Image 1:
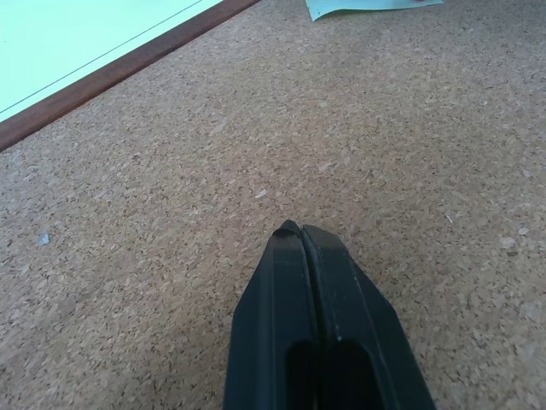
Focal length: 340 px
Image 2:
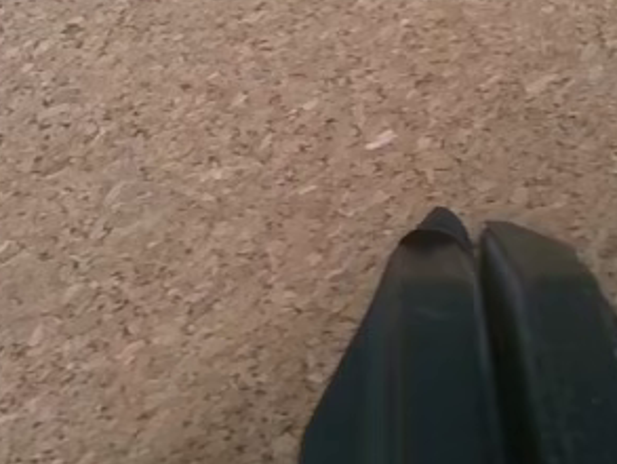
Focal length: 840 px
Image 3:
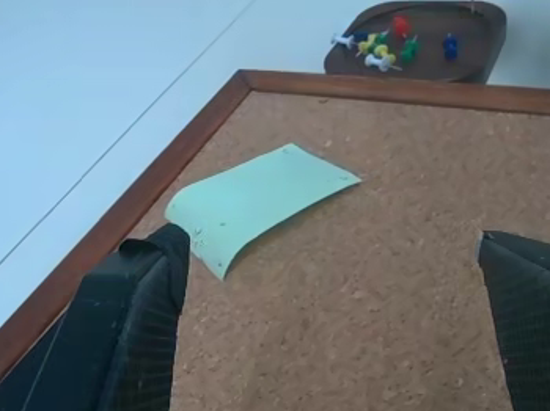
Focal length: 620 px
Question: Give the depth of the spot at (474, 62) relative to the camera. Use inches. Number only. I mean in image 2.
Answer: 4.9

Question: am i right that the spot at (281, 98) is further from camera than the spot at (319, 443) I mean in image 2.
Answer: Yes

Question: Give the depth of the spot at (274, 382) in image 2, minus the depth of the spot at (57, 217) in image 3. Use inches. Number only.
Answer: -8.0

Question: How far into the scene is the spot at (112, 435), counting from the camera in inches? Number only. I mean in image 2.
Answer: 4.0

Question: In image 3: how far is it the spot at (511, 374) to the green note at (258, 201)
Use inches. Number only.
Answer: 6.8

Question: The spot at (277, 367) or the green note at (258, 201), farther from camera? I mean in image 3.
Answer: green note at (258, 201)

